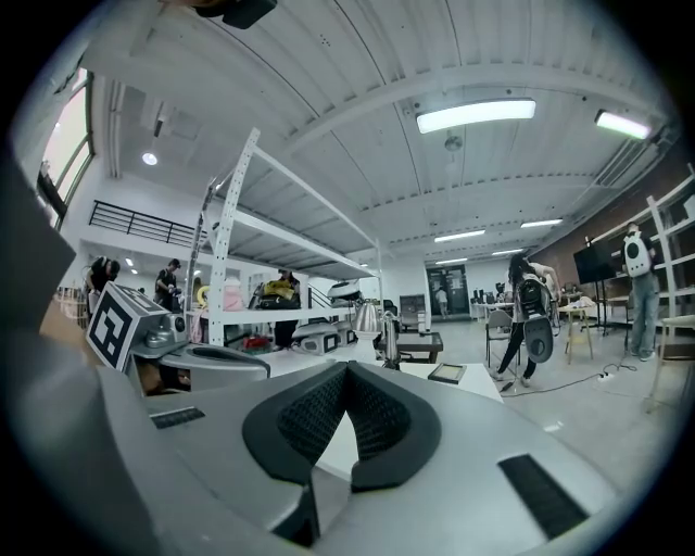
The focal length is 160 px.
the tablet-like dark slab at [447, 373] distance to camera - 0.510 metres.
the lamp at [367, 319] distance to camera - 0.314 metres.
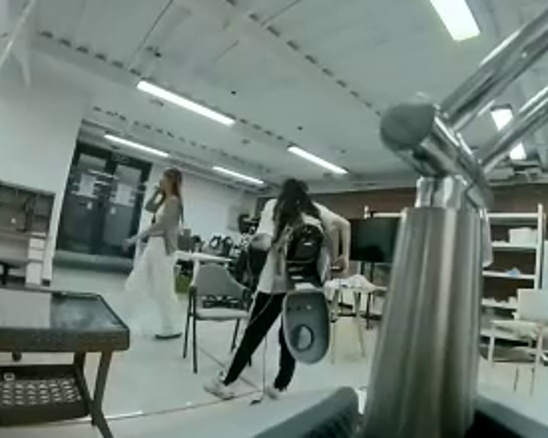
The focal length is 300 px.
the spot at pixel [289, 235] distance to camera - 1.795 metres.
the spot at pixel [275, 315] distance to camera - 1.809 metres.
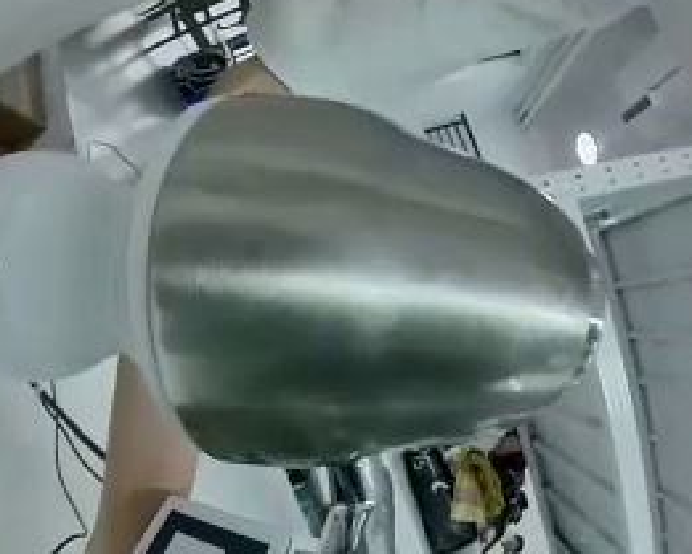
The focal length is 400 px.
the spot at pixel [581, 112] distance to camera - 5.575 metres.
the spot at pixel [486, 102] distance to camera - 7.045 metres.
